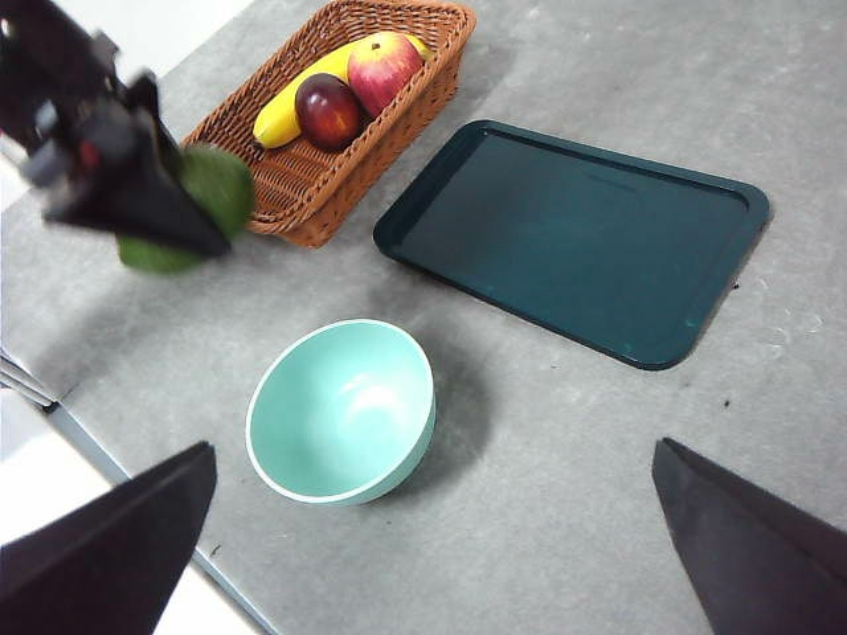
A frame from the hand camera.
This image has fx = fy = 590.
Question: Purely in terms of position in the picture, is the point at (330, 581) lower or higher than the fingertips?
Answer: lower

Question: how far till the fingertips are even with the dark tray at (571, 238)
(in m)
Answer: 0.335 m

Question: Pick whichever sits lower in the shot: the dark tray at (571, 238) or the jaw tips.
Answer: the jaw tips

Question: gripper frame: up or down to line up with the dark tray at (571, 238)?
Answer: down

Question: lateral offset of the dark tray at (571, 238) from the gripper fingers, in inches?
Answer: right 4.0 in

